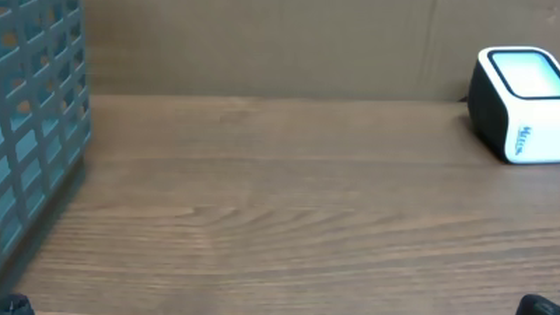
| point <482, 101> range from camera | 51.6 centimetres |
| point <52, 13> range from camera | 33.0 centimetres |
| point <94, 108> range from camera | 58.0 centimetres |
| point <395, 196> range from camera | 42.6 centimetres |
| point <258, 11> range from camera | 57.5 centimetres |
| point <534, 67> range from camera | 50.2 centimetres |
